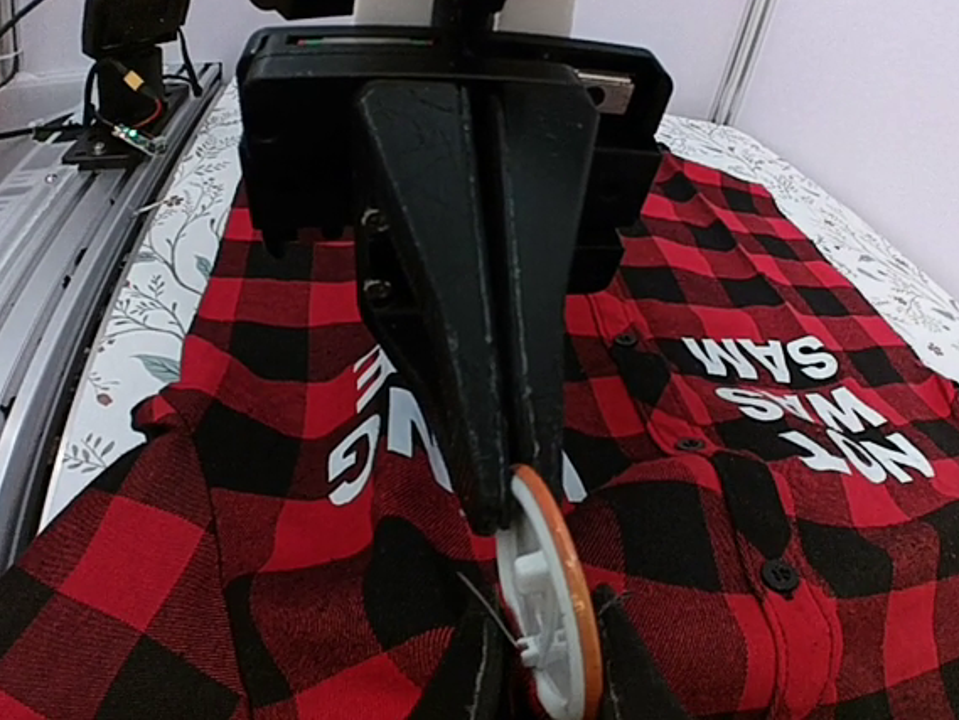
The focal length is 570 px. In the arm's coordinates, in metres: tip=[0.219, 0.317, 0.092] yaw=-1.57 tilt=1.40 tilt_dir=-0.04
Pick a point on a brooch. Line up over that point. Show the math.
Brooch: pixel (550, 594)
Spot straight below the gripper: (487, 705)
Offset right in the image ≈ -0.005 m, ignoring height (the point only appears right of the landing spot because of the viewpoint)
Offset up in the image ≈ -0.011 m, ignoring height (the point only appears above the landing spot because of the viewpoint)
Image right, in the arm's axes = (cos(yaw), sin(yaw)) = (cos(-1.57), sin(-1.57)) = (0.001, -1.000)
Image up, in the arm's axes = (-sin(yaw), cos(yaw)) = (1.000, 0.001)
Move = offset right × image right + offset up × image up = -0.005 × (0.001, -1.000) + (-0.011) × (1.000, 0.001) = (-0.011, 0.005) m
New position = tip + move = (0.219, 0.317) + (-0.011, 0.005) = (0.208, 0.322) m
Length of the move = √((-0.011)² + 0.005²) = 0.012 m
Lined up already (within 0.02 m)? 0.012 < 0.02, so yes
